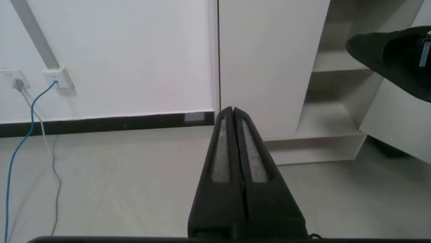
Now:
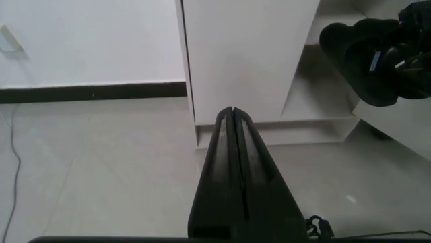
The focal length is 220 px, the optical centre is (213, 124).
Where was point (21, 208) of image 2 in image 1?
[62, 225]
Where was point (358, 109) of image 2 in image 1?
[364, 126]
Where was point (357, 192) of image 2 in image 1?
[374, 204]
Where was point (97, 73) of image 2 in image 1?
[132, 106]
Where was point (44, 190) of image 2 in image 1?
[83, 208]
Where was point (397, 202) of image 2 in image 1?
[416, 212]
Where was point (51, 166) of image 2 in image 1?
[89, 187]
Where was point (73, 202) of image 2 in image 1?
[109, 218]
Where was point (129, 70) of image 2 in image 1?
[160, 102]
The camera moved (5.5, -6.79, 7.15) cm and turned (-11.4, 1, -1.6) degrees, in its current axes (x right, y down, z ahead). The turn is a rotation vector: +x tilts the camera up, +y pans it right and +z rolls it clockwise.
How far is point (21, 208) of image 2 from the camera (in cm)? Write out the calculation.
Match in image 1: (62, 225)
Lens distortion: small
Without the rotation = (62, 225) rotated by (11.4, -1, 1.6) degrees = (64, 173)
Disparity in x = 64 - 21 = 43 px
Pixels from centre = 64 - 213 = -149 px
Depth = (focal length · move right - pixels from centre · move ahead) / disparity = (220 · 5.5 - (-149) · 7.15) / 43 = (1210 - (-1065.35)) / 43 = 2275.35 / 43 = 52.9 cm
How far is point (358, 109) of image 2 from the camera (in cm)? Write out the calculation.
Match in image 1: (364, 126)
Lens distortion: small
Without the rotation = (364, 126) rotated by (11.4, -1, 1.6) degrees = (361, 86)
Disparity in y = 86 - 109 = -23 px
Pixels from centre = 86 - 124 = -38 px
Depth = (focal length · move down - pixels from centre · move ahead) / disparity = (220 · (-6.79) - (-38) · 7.15) / (-23) = (-1493.8 - (-271.7)) / (-23) = -1222.1 / (-23) = 53.1 cm
